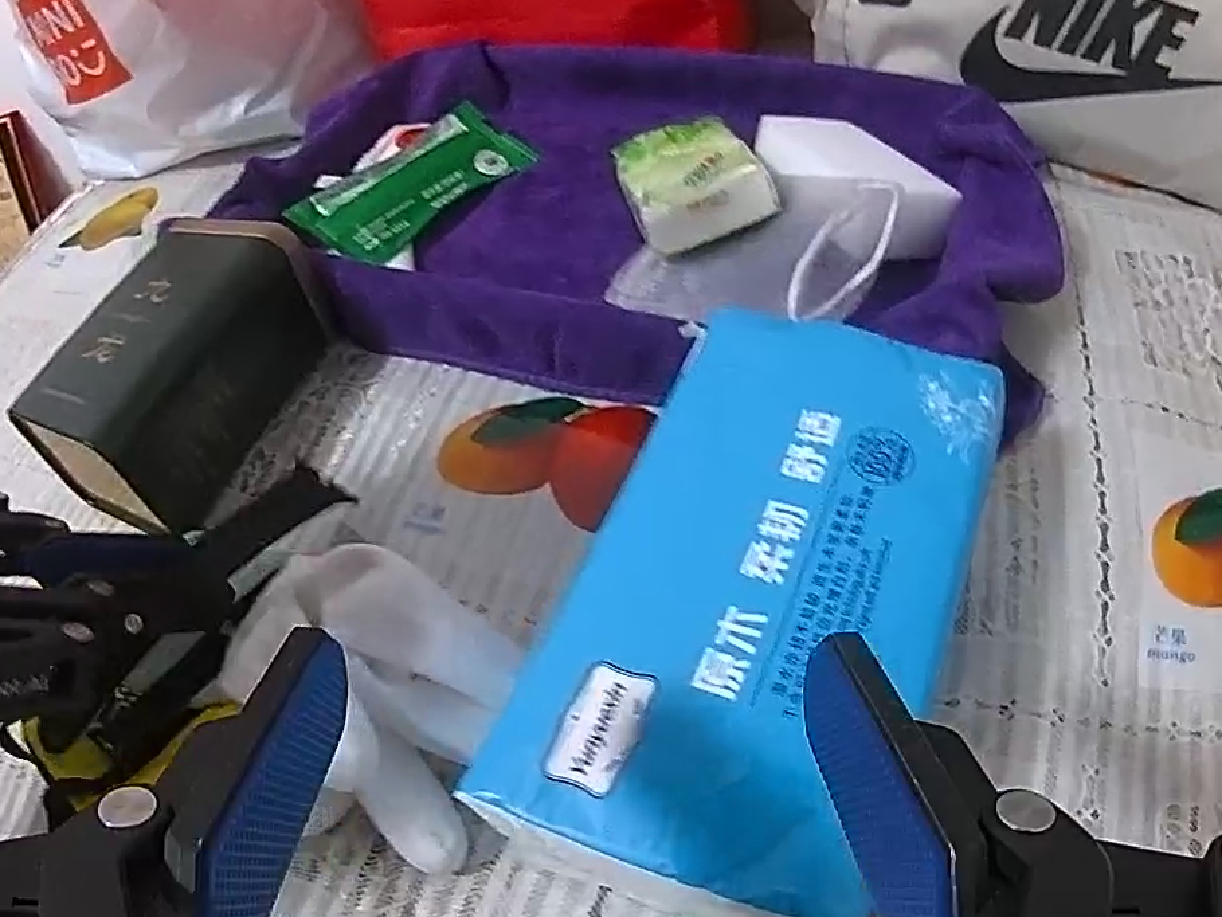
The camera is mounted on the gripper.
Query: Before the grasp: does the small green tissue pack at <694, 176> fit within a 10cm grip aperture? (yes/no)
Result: Yes
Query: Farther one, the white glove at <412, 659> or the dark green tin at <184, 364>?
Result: dark green tin
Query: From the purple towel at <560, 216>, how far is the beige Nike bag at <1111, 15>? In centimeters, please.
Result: 28.2
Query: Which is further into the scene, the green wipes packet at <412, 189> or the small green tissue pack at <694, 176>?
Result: green wipes packet
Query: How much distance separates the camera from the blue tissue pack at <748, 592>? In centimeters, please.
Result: 17.2
